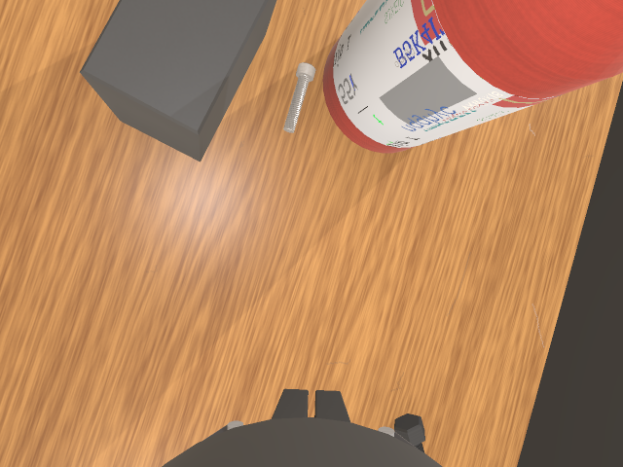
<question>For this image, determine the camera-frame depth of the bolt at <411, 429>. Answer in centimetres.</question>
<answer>approx. 18.1 centimetres</answer>
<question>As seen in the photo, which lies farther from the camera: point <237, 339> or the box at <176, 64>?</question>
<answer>point <237, 339></answer>
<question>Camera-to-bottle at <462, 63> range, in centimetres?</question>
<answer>approx. 9.9 centimetres</answer>
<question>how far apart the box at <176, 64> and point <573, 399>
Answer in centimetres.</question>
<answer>approx. 59.5 centimetres</answer>
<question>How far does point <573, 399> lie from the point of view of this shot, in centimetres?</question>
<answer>approx. 50.4 centimetres</answer>
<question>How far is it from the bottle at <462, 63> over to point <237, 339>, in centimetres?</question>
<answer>approx. 13.3 centimetres</answer>
